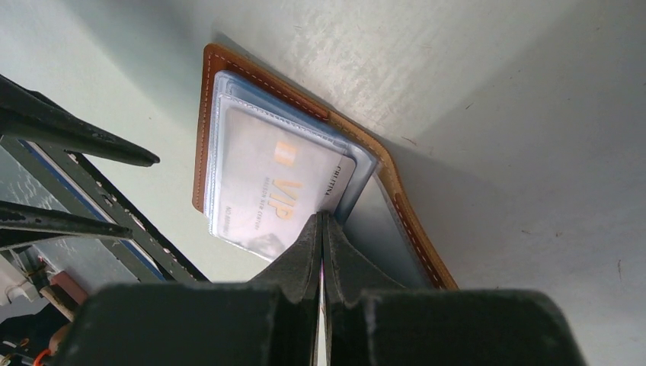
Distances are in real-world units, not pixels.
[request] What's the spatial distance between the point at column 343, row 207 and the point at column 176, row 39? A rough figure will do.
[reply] about 0.10 metres
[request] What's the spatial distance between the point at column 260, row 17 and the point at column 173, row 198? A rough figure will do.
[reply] about 0.15 metres
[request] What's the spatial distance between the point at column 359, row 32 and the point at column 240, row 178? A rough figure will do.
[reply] about 0.08 metres
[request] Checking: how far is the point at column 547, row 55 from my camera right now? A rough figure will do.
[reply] about 0.08 metres
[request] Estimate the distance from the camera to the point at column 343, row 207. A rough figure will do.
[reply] about 0.14 metres
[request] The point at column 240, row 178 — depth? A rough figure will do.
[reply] about 0.15 metres
